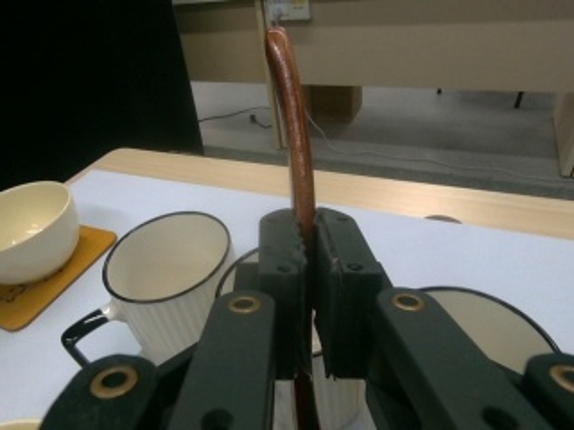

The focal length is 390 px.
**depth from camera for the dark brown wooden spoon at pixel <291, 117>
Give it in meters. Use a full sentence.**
From the lens, the dark brown wooden spoon at pixel <291, 117> is about 0.090 m away.

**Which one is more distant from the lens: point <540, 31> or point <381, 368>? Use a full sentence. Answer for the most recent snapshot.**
Comparing how far point <540, 31> and point <381, 368> are from the camera, the farther is point <540, 31>.

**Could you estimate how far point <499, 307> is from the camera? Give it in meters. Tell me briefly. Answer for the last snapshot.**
The distance from the camera to point <499, 307> is 0.198 m.

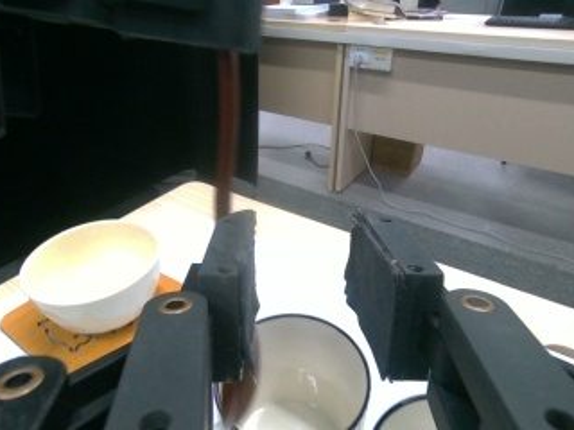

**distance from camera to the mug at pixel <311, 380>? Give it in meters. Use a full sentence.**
Judging by eye, the mug at pixel <311, 380> is 0.261 m from the camera.

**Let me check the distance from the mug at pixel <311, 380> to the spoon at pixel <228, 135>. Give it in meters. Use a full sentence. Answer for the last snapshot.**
The distance of the mug at pixel <311, 380> from the spoon at pixel <228, 135> is about 0.190 m.

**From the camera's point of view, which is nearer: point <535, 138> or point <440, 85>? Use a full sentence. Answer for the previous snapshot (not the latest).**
Comparing point <535, 138> with point <440, 85>, the nearer to the camera is point <440, 85>.

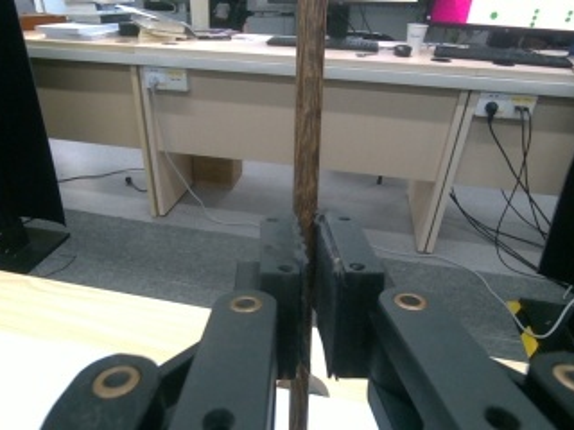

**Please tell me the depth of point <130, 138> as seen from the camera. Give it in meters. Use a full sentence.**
From where the picture was taken, point <130, 138> is about 1.652 m away.

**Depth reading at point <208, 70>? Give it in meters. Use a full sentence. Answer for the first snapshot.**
From where the picture was taken, point <208, 70> is about 1.876 m away.

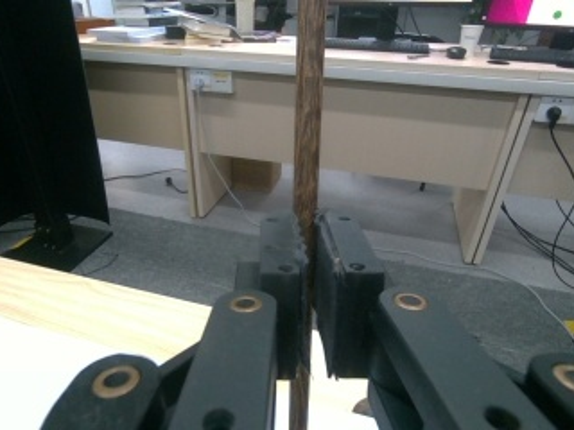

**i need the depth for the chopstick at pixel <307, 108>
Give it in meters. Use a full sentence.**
Seen from the camera, the chopstick at pixel <307, 108> lies at a depth of 0.091 m.

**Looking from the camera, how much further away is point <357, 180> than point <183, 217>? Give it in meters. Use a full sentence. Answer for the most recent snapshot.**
The difference in camera distance, point <357, 180> minus point <183, 217>, is 0.436 m.

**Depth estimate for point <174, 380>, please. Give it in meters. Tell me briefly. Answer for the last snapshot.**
Point <174, 380> has a depth from the camera of 0.063 m.

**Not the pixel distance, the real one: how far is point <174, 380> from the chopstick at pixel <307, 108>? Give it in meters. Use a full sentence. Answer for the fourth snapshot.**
The direct distance between point <174, 380> and the chopstick at pixel <307, 108> works out to 0.064 m.

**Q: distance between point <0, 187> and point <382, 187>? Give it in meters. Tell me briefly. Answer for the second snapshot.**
Point <0, 187> and point <382, 187> are 1.586 m apart.

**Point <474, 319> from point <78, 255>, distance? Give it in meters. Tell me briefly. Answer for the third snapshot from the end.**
Straight-line distance, point <474, 319> to point <78, 255>: 0.405 m.

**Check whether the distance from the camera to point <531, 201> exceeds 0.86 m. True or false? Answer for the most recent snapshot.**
true

